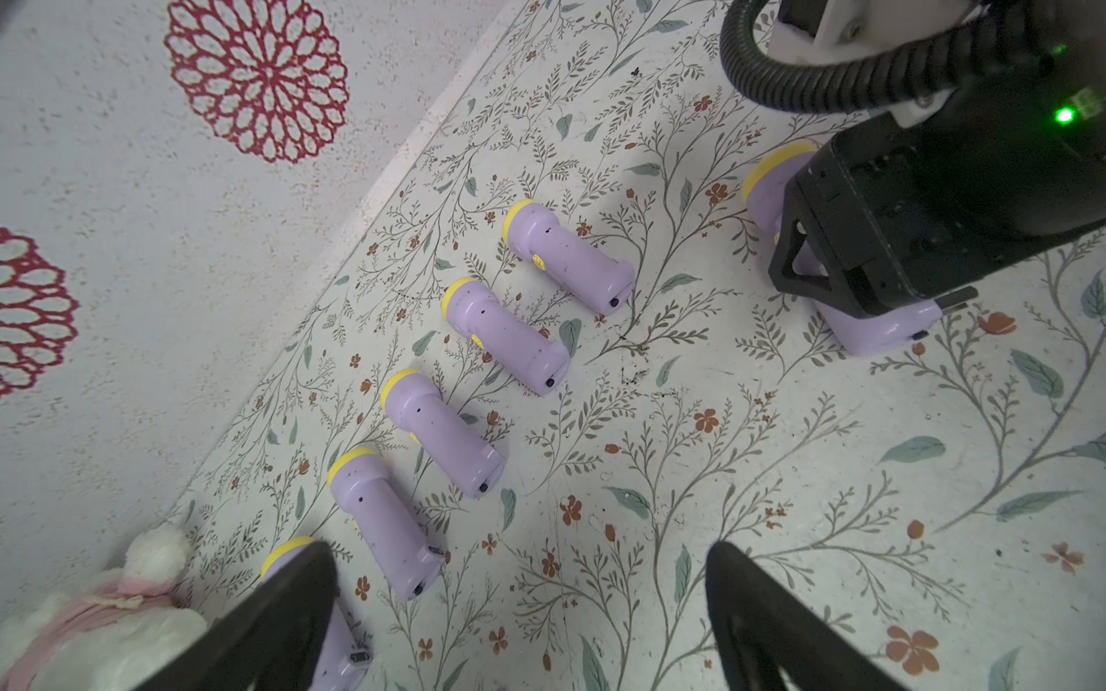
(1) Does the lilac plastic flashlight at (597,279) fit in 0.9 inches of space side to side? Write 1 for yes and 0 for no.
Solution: 0
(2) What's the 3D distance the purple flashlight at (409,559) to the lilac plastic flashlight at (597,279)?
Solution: approx 0.234 metres
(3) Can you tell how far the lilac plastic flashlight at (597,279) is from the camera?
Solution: Approximately 0.281 metres.
